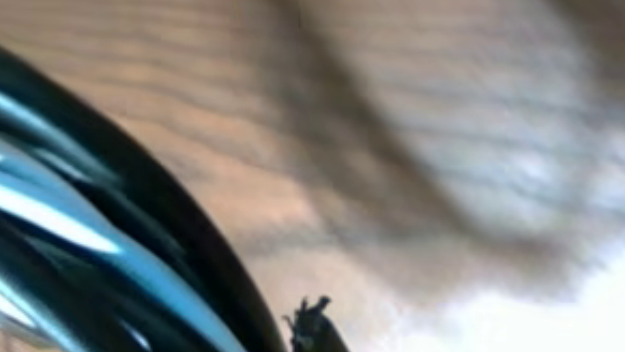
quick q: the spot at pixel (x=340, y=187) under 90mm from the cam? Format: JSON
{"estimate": false}
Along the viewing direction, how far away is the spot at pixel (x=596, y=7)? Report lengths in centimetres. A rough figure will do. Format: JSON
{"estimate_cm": 14}
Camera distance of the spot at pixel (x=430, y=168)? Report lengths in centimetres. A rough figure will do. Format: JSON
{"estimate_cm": 17}
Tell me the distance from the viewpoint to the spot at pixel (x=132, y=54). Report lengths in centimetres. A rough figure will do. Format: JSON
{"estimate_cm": 22}
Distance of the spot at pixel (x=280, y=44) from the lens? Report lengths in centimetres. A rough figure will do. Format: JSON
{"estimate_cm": 19}
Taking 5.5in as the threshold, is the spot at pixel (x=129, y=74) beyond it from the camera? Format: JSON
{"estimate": true}
